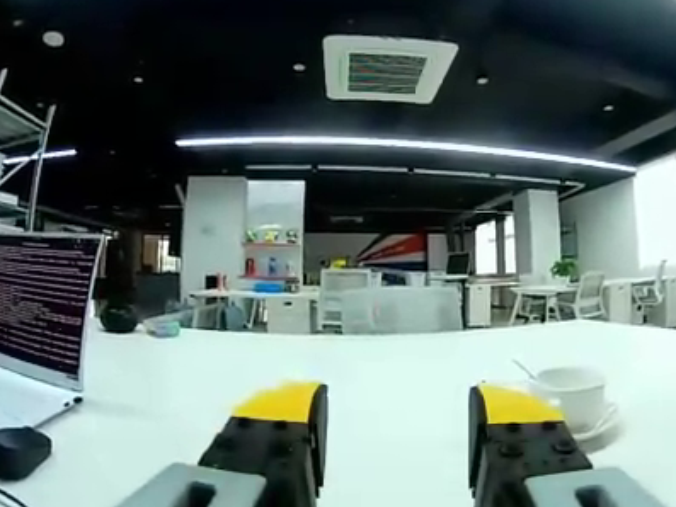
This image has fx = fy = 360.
Which is nearest the camera out of point [247, 393] and the cup seen at [567, 393]?
the cup seen at [567, 393]
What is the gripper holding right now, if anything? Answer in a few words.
Nothing, it is empty
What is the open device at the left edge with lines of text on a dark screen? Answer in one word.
Laptop
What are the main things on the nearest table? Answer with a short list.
Laptop, computer mouse, cup, saucer, spoon, round black object
